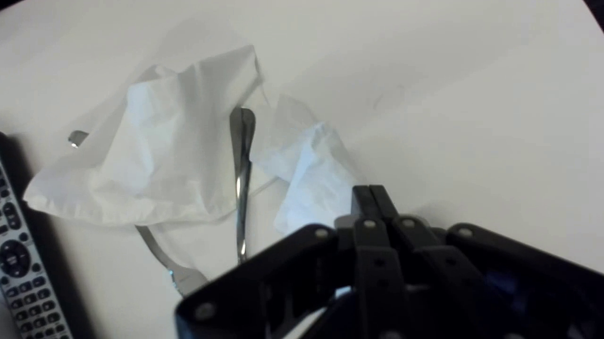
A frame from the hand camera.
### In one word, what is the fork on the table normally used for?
Eating

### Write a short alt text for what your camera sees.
Black gripper above crumpled napkins and cutlery on a white table.

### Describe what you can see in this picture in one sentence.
A black gripper reaches over a white table where crumpled white napkins lie with some metal cutlery, and part of a remote control shows at the left edge.

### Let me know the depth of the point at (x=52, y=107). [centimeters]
About 27.0 centimeters

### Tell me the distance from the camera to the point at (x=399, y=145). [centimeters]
About 23.0 centimeters

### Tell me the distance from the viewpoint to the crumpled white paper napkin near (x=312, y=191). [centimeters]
About 19.0 centimeters

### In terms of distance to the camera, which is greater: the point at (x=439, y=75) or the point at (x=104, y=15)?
The point at (x=104, y=15)

